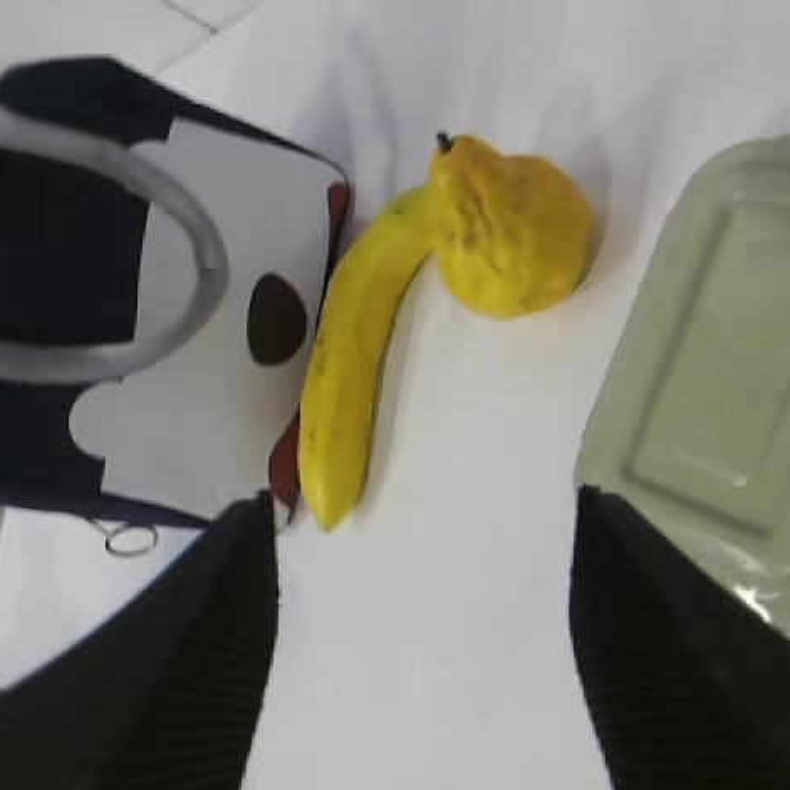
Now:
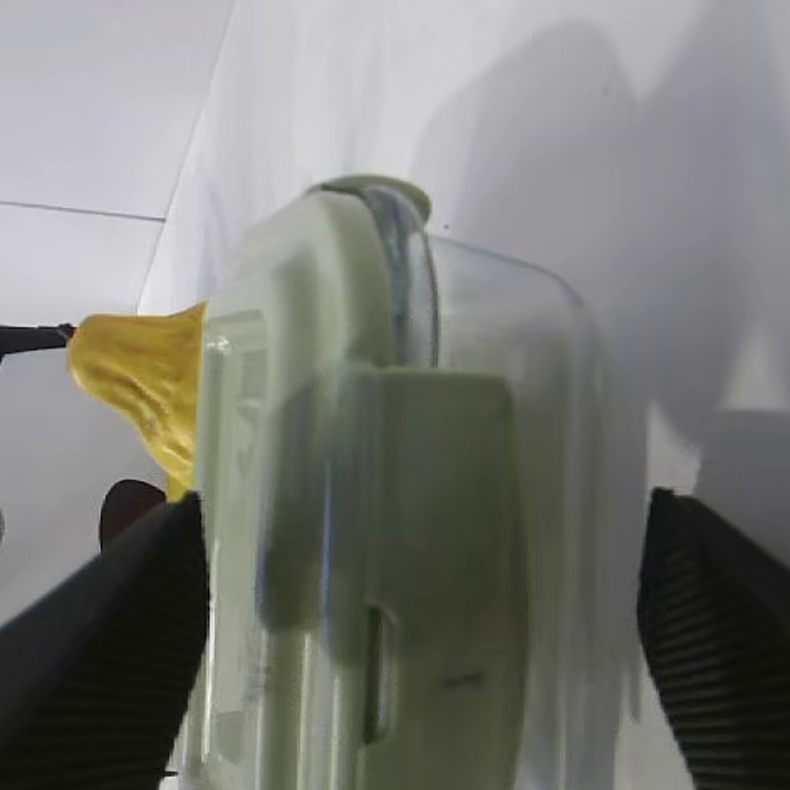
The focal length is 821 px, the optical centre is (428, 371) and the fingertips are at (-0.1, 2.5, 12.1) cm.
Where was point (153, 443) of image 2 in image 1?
[470, 253]
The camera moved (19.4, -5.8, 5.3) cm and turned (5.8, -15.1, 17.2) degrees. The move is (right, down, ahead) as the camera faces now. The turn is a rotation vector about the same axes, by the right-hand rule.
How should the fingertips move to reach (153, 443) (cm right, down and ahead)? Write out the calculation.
Match in image 1: (470, 253)
Lens distortion: small
Corrected for the turn = (470, 253) rotated by (-5.8, 15.1, -17.2) degrees = (664, 292)
Disparity in x = 664 - 153 = 511 px
Pixels from centre = 664 - 428 = 236 px
Depth = (focal length · move right - pixels from centre · move ahead) / disparity = (821 · 19.4 - 236 · 5.3) / 511 = (15927.4 - 1250.8) / 511 = 14676.6 / 511 = 28.7 cm
Right of the camera = (x - centre x) · depth / focal length = (153 - 428) · 28.7 / 821 = -9.6 cm
Down from the camera = (y - centre y) · depth / focal length = (443 - 371) · 28.7 / 821 = 2.5 cm
From the fingertips = (right, down, depth) - fingertips = (-9.6, 2.5, 28.7) - (-0.1, 2.5, 12.1) = (-9.5, 0.0, 16.6) cm
Would closing now pinch that exact spot? no
